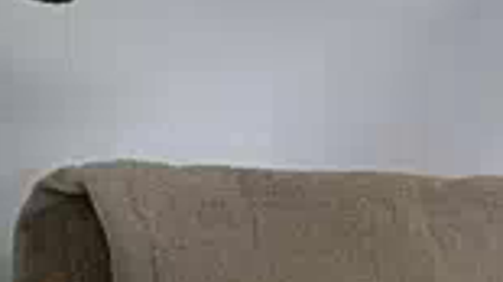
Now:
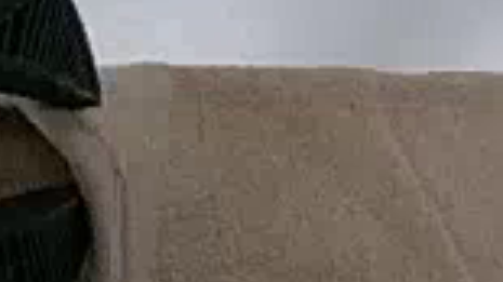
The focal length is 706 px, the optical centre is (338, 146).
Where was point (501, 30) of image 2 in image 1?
out of view
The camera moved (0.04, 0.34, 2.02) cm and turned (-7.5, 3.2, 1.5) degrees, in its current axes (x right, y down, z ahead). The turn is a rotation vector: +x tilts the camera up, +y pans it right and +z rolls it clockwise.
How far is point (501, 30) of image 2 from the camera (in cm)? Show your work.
Match in image 1: out of view, so can't triangulate
Depth ≈ 50.8 cm
